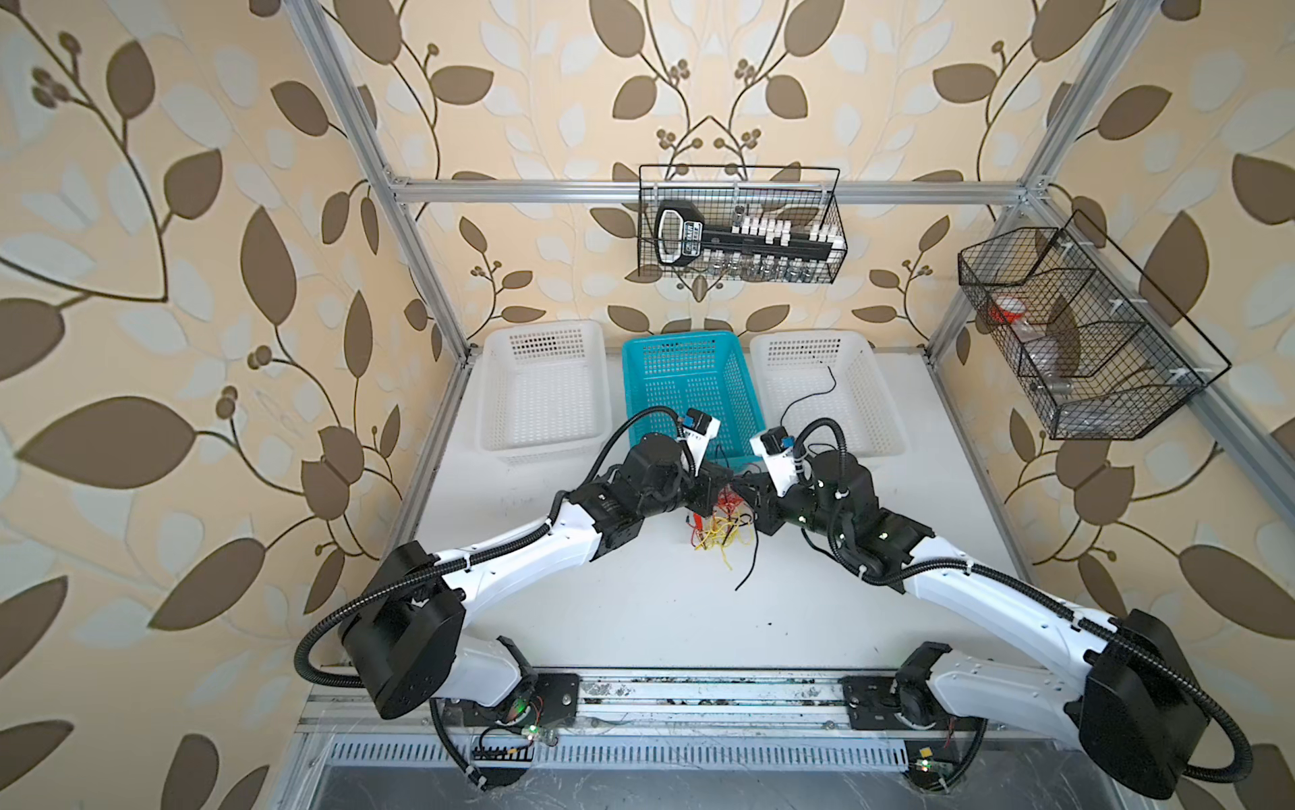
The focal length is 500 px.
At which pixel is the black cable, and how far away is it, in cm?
(827, 391), 112.3 cm
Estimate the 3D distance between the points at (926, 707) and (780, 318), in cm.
80.5
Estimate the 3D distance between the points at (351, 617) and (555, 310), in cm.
83.2
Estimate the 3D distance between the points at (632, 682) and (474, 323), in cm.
87.2
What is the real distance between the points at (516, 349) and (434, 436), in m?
0.270
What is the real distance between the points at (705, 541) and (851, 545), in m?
0.276
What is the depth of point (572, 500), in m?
0.592
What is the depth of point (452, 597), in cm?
43.4
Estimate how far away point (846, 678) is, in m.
0.776
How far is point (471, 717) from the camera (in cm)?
73.4
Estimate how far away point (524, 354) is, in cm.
116.3
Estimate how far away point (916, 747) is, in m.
0.723
